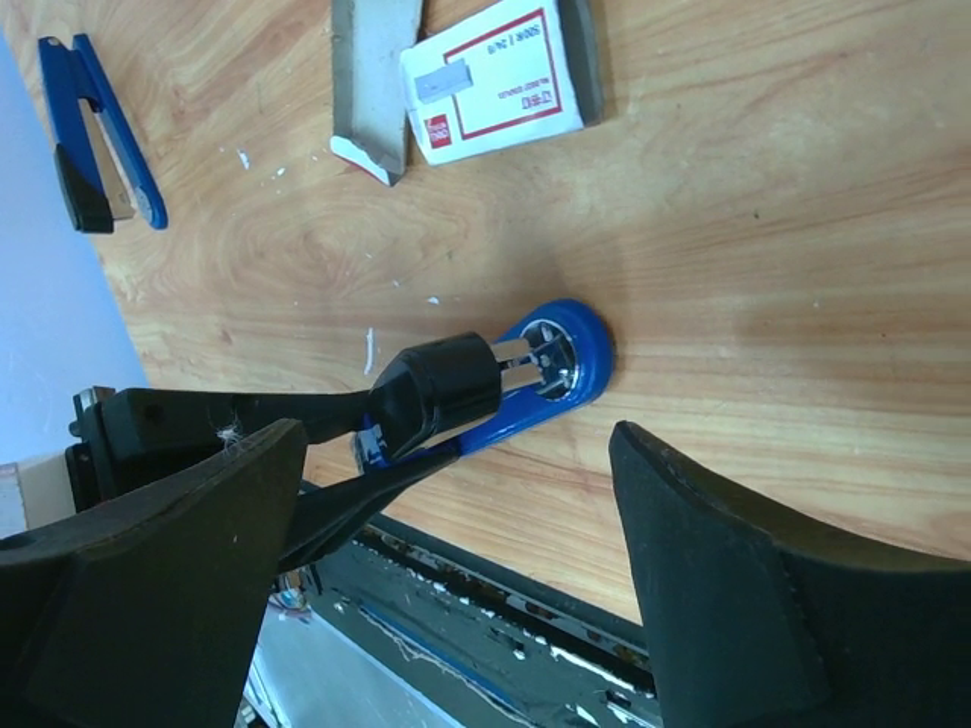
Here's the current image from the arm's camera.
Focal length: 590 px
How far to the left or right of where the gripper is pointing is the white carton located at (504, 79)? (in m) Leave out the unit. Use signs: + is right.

0.013

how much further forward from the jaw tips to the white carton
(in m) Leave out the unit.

0.093

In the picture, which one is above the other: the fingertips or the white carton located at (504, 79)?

the white carton located at (504, 79)

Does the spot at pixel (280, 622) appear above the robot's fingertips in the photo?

no

